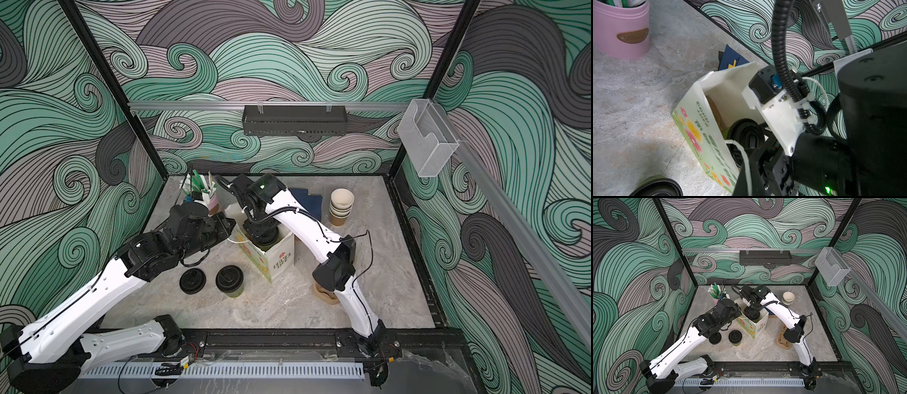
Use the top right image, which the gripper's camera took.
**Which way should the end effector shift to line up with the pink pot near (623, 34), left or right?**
left

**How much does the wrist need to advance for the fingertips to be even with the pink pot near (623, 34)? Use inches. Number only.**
7.4

